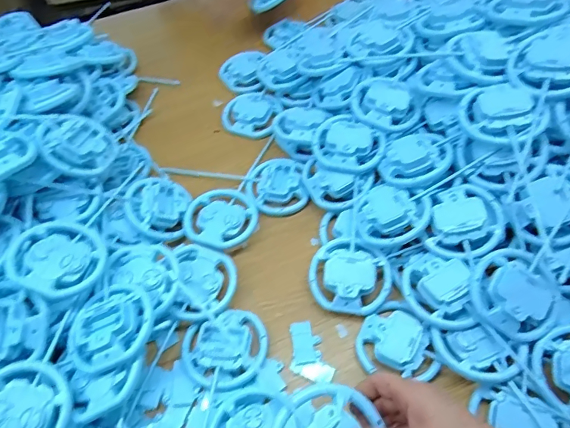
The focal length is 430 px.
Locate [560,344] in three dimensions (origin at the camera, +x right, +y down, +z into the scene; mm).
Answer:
(315, 150, 494)

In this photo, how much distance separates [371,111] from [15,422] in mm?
590

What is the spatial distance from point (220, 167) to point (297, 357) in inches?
40.16

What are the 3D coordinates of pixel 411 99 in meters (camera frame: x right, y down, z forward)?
(0.197, -0.179, 0.672)

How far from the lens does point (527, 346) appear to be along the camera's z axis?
19.80 inches

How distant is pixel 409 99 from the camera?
666 mm

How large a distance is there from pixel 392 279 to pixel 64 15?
1.394 metres

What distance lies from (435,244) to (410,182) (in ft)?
0.293

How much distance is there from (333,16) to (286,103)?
0.288 meters

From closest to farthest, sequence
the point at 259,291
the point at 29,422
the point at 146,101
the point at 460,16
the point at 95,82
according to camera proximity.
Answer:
the point at 29,422 → the point at 259,291 → the point at 460,16 → the point at 95,82 → the point at 146,101

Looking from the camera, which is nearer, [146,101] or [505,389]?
[505,389]

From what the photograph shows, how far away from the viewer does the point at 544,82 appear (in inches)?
21.69

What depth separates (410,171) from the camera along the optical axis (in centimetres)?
58.7

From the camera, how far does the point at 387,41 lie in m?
0.691

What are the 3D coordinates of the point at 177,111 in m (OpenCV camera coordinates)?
(-0.344, -0.330, 1.380)

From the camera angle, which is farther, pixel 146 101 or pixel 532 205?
pixel 146 101

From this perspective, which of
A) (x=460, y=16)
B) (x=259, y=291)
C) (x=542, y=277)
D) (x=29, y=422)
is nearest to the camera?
(x=29, y=422)

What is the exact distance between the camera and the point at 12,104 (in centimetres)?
60.3

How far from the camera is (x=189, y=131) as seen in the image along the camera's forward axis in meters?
1.402

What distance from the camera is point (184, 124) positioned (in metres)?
1.393

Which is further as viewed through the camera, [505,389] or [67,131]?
[67,131]

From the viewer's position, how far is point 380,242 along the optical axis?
570 millimetres

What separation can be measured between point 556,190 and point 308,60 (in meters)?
0.429
